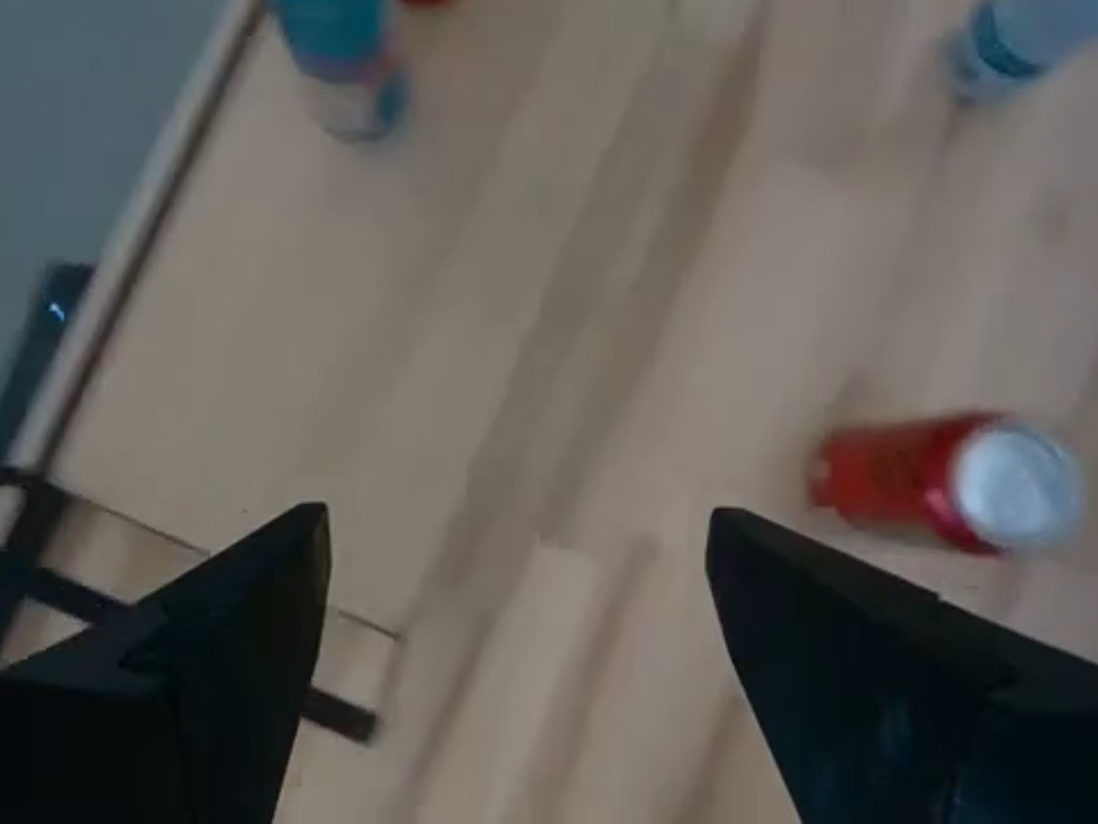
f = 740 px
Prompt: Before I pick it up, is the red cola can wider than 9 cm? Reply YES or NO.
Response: NO

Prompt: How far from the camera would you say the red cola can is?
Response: 30.9 cm

